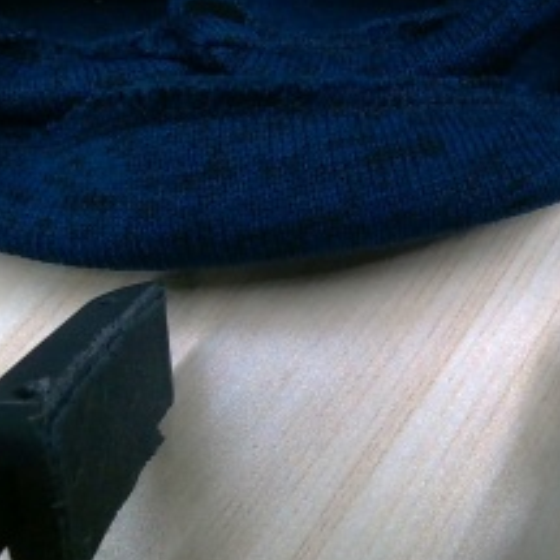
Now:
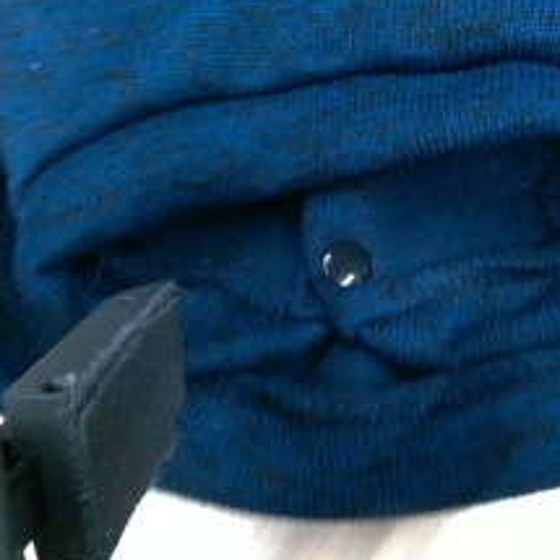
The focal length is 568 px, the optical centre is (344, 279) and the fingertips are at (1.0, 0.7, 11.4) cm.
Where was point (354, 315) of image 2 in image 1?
[208, 36]
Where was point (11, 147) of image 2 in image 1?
out of view
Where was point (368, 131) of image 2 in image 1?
out of view
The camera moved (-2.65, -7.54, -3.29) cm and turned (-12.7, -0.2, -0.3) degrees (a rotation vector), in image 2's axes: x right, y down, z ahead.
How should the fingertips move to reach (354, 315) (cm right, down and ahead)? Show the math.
In image 1: (208, 36)
Lens distortion: small
Corrected for the turn = (208, 36) rotated by (12.7, 0.2, 0.3) degrees = (194, -132)
Parallax in y = -132 - 315 = -447 px
Pixels from centre = -132 - 279 = -411 px
Depth = (focal length * move down - pixels from centre * move ahead) / parallax = (568 * (-7.54) - (-411) * (-3.29)) / (-447) = (-4282.72 - 1352.19) / (-447) = -5634.91 / (-447) = 12.6 cm
Right of the camera = (x - centre x) * depth / focal length = (354 - 344) * 12.6 / 568 = 0.2 cm
Down from the camera = (y - centre y) * depth / focal length = (315 - 279) * 12.6 / 568 = 0.8 cm
From the fingertips = (right, down, depth) - fingertips = (0.2, 0.8, 12.6) - (1.0, 0.7, 11.4) = (-0.8, 0.1, 1.2) cm
If I closed now, would that point be between the fingertips? maybe
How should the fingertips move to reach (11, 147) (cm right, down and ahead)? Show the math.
In image 1: out of view, so can't triangulate
Depth by eye ≈ 12.0 cm
Right of the camera = (x - centre x) * depth / focal length = (11 - 344) * 12.0 / 568 = -7.0 cm
Down from the camera = (y - centre y) * depth / focal length = (147 - 279) * 12.0 / 568 = -2.8 cm
From the fingertips = (right, down, depth) - fingertips = (-7.0, -2.8, 12.0) - (1.0, 0.7, 11.4) = (-8.0, -3.5, 0.6) cm
If I closed now, would that point be between the fingertips? no
